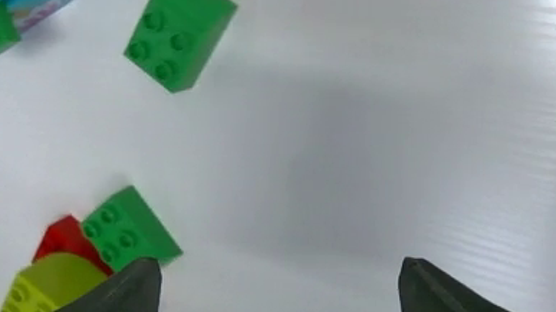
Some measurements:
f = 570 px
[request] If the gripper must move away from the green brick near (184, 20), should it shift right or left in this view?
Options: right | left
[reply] right
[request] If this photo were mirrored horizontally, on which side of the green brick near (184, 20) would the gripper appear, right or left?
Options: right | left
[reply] left
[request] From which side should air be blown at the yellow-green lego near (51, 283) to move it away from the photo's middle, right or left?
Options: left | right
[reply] right
